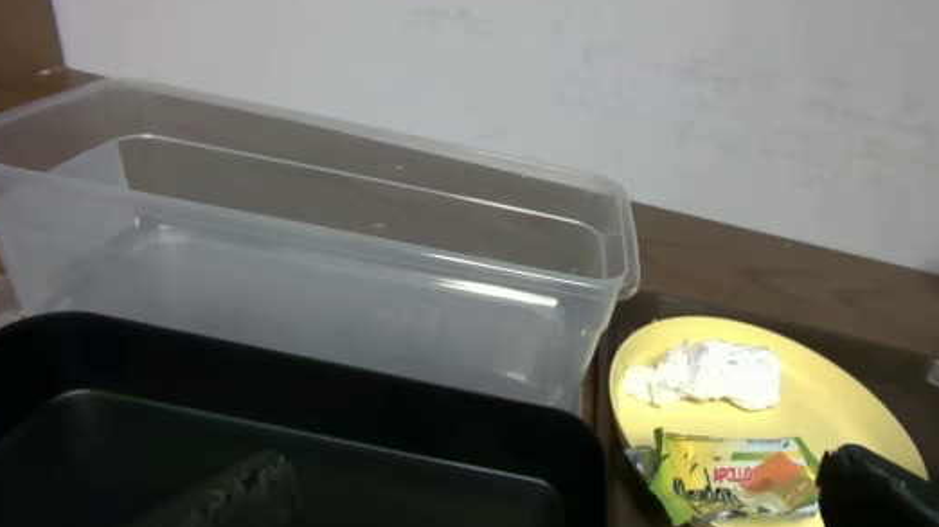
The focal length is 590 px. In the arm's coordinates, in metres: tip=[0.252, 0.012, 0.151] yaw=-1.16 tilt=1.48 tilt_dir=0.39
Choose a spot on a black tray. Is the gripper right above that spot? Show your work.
Black tray: pixel (452, 477)
Spot straight below the gripper: below the picture
Gap right in the picture ≈ -0.012 m
Gap up in the picture ≈ 0.125 m
Picture right, in the arm's axes = (cos(yaw), sin(yaw)) = (cos(-1.16), sin(-1.16)) = (0.399, -0.917)
Picture up, in the arm's axes = (-sin(yaw), cos(yaw)) = (0.917, 0.399)
Move = gap right * picture right + gap up * picture up = -0.012 * (0.399, -0.917) + 0.125 * (0.917, 0.399) = (0.110, 0.061) m
Goal = tip + move = (0.252, 0.012) + (0.110, 0.061) = (0.362, 0.073) m
Length of the move = sqrt(0.110^2 + 0.061^2) = 0.126 m
Lined up (within 0.02 m)? 0.126 >= 0.02, so no
